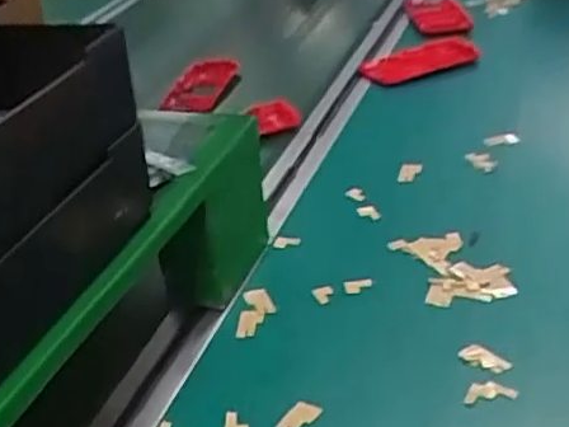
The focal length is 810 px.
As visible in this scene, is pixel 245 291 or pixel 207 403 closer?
pixel 207 403

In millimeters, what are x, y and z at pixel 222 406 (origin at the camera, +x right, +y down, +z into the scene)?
(-36, 113, 478)

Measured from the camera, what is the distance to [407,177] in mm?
692

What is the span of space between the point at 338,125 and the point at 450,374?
13.30 inches

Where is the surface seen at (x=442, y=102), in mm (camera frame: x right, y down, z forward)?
(157, -111, 835)

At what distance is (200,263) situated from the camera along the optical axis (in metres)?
0.550

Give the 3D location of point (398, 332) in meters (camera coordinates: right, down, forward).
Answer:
(0.074, 0.078, 0.546)

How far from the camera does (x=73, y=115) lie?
1.285 feet

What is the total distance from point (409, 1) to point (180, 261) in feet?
1.989

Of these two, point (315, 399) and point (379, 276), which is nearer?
point (315, 399)

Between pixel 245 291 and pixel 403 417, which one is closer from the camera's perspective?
pixel 403 417

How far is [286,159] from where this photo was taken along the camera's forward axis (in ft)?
2.396

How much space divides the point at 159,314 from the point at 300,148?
257mm

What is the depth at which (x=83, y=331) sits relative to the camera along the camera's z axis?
388 mm

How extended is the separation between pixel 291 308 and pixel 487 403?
0.144m

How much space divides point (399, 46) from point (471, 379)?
0.520m

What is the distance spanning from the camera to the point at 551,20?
101.2 cm

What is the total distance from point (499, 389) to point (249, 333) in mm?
156

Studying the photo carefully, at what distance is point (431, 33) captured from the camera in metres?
0.977

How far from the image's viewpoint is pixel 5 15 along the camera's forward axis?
3.755 ft

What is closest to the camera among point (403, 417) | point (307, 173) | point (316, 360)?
point (403, 417)

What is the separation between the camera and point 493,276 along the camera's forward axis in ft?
1.840

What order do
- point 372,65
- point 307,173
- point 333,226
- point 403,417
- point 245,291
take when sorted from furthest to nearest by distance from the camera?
1. point 372,65
2. point 307,173
3. point 333,226
4. point 245,291
5. point 403,417
